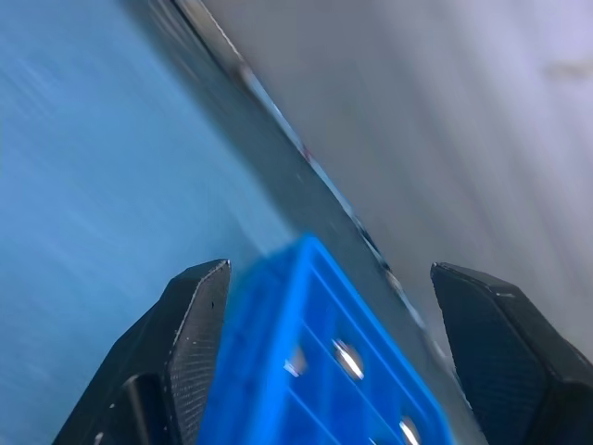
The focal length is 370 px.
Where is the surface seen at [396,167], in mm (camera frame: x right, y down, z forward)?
(161, -94, 596)

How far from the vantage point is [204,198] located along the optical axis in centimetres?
28.8

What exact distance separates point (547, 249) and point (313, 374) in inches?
21.70

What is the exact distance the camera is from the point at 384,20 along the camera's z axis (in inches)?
19.20

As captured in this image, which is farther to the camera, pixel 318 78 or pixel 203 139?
pixel 318 78

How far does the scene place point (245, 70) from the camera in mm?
517

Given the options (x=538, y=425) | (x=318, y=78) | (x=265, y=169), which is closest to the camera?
(x=538, y=425)

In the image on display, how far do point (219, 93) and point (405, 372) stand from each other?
0.362 m

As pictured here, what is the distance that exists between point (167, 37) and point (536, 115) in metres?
0.508

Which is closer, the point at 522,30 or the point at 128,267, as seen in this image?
the point at 128,267

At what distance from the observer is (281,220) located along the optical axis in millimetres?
399

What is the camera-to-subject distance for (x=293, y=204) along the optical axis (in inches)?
17.94

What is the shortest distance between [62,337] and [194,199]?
5.76 inches

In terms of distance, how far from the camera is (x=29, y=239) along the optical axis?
0.152 meters

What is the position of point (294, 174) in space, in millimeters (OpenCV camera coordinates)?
(-4, -71, 519)

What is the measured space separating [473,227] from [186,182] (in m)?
0.514

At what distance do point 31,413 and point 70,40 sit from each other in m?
0.235

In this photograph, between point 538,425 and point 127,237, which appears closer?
point 538,425

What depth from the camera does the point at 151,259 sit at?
20.6cm

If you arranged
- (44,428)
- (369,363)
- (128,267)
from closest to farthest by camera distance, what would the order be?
(44,428) < (128,267) < (369,363)

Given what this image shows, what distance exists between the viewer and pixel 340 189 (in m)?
0.634

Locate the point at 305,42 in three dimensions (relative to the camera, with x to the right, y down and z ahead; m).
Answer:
(0.012, -0.253, 0.503)

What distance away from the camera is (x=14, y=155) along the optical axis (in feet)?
0.547
